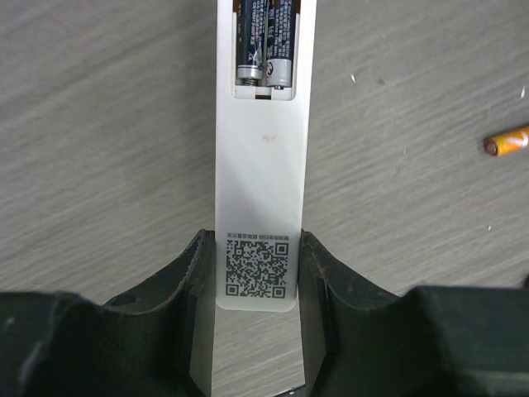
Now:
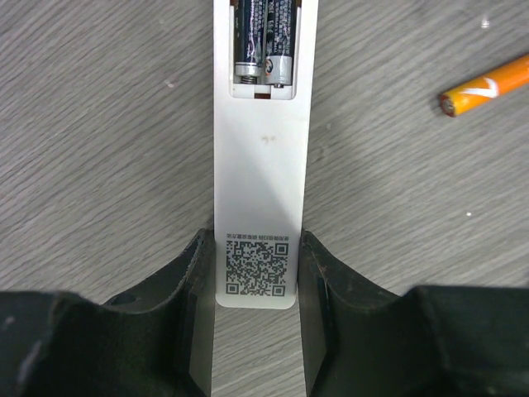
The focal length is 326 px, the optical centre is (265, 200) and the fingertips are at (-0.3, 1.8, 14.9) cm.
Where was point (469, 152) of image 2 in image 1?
[496, 182]
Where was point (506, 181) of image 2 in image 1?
[517, 206]
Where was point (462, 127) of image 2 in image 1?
[495, 164]
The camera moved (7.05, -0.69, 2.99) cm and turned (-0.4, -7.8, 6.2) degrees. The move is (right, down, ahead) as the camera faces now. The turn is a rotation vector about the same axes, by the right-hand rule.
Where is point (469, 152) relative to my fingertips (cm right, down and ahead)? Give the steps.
Same point in image 1: (496, 182)
Lens distortion: small
Corrected for the turn = (496, 182) rotated by (0.4, 7.8, -6.2) degrees = (566, 147)
Shift in x = 566 - 469 = 97 px
Pixels from centre = 566 - 265 = 301 px
Depth = (focal length * move right - pixels from centre * move ahead) / shift = (326 * 7.05 - 301 * 2.99) / 97 = (2298.3 - 899.99) / 97 = 1398.31 / 97 = 14.4 cm
Right of the camera = (x - centre x) * depth / focal length = (469 - 265) * 14.4 / 326 = 9.0 cm
Down from the camera = (y - centre y) * depth / focal length = (152 - 200) * 14.4 / 326 = -2.1 cm
From the fingertips = (right, down, depth) - fingertips = (9.0, -2.1, 14.4) - (-0.3, 1.8, 14.9) = (9.3, -3.9, -0.5) cm
If I closed now, would that point be between the fingertips? no
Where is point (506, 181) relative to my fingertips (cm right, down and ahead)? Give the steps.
Same point in image 1: (517, 206)
Lens distortion: small
Corrected for the turn = (517, 206) rotated by (0.4, 7.8, -6.2) degrees = (596, 171)
Shift in x = 596 - 506 = 90 px
Pixels from centre = 596 - 265 = 331 px
Depth = (focal length * move right - pixels from centre * move ahead) / shift = (326 * 7.05 - 331 * 2.99) / 90 = (2298.3 - 989.69) / 90 = 1308.61 / 90 = 14.5 cm
Right of the camera ≈ 10.9 cm
Down from the camera ≈ -0.9 cm
From the fingertips = (right, down, depth) - fingertips = (10.9, -0.9, 14.5) - (-0.3, 1.8, 14.9) = (11.2, -2.7, -0.4) cm
If I closed now, would that point be between the fingertips? no
